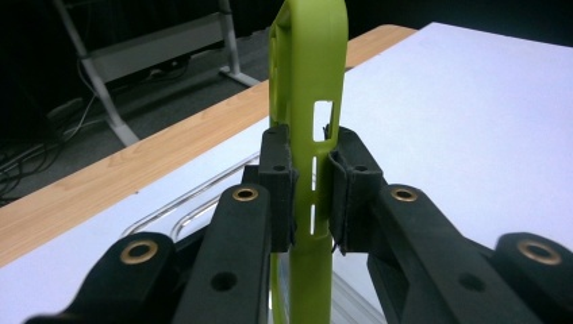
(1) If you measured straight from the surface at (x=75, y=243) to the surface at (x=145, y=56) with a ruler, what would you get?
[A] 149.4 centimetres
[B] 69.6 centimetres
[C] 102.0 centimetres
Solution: [A]
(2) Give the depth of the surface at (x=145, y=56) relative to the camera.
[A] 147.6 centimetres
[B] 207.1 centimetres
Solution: [A]
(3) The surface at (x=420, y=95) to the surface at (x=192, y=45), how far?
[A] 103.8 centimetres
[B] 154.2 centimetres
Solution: [B]
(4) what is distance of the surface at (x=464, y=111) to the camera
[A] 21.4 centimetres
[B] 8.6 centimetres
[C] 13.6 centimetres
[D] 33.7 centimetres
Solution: [D]
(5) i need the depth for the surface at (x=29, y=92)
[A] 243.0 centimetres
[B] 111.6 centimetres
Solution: [B]
